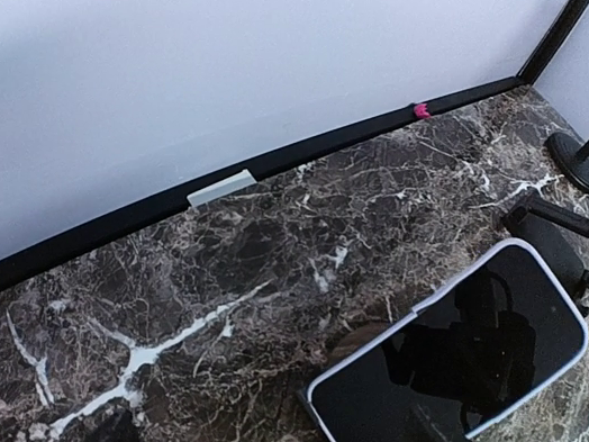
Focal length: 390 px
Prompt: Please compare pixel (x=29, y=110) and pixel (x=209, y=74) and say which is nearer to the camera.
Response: pixel (x=29, y=110)

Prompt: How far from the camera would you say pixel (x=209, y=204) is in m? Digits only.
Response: 0.29

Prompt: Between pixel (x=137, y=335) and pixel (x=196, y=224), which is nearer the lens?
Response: pixel (x=137, y=335)

